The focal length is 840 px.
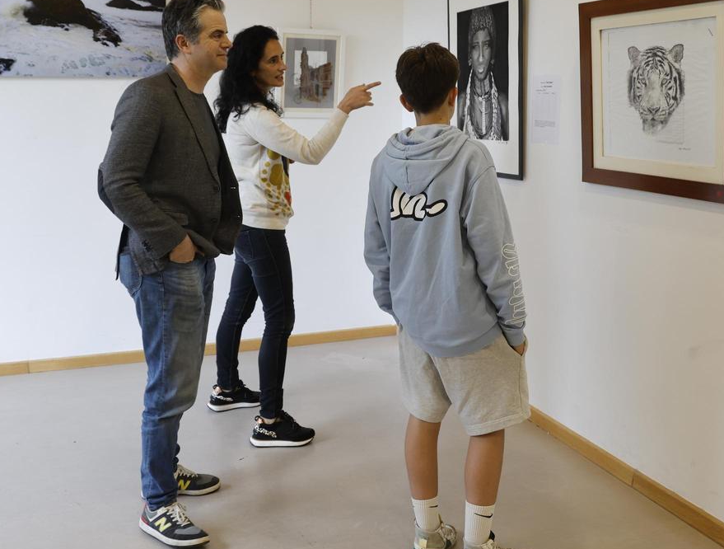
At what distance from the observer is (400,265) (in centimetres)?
237

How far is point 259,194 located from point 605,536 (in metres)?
1.78

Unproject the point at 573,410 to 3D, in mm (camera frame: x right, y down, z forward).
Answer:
(882, 567, 3487)

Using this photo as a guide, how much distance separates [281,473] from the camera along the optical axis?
129 inches

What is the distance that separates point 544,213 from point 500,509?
1.30m

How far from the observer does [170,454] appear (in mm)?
2732

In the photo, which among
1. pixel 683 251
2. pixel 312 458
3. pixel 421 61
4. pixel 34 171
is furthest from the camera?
pixel 34 171

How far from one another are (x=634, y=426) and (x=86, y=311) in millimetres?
2944

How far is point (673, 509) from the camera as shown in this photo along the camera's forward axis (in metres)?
2.91

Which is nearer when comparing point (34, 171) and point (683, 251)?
point (683, 251)

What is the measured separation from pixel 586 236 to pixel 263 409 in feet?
4.97

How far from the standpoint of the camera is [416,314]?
2.32 metres

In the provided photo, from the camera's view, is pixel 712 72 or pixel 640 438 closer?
pixel 712 72

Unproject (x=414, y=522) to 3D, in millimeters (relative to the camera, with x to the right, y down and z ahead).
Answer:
(177, 825, 2822)

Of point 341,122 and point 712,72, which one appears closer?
point 712,72

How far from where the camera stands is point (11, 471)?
10.8 ft

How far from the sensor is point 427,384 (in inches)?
95.1

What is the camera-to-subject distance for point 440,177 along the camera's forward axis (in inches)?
87.6

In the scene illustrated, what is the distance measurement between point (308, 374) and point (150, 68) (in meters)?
1.84

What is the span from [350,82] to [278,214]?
1787 millimetres

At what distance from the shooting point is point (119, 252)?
2.61m

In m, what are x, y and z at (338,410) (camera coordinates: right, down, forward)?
(-0.11, 0.63, 3.94)

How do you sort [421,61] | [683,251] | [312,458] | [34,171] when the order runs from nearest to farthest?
[421,61] → [683,251] → [312,458] → [34,171]
